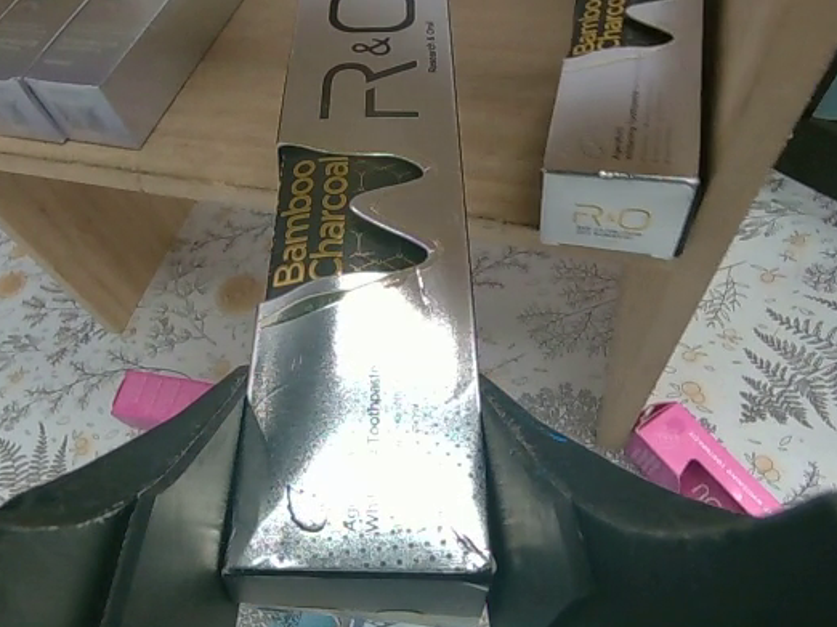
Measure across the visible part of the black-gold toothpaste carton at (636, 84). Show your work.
True size ≈ 4.5 cm
Opposite edges: (561, 81), (701, 88)
Size in the image = √((701 − 561)² + (88 − 81)²) = 140 px
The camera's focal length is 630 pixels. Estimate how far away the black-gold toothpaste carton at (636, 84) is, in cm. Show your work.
Distance = focal length × true size / size in the image = 630 × 4.5 / 140 = 20.2 cm
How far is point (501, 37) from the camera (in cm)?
29.7
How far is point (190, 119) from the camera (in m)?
0.304
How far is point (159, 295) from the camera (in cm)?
52.7
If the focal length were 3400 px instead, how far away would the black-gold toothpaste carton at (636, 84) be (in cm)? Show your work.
Distance = focal length × true size / size in the image = 3400 × 4.5 / 140 = 109.3 cm
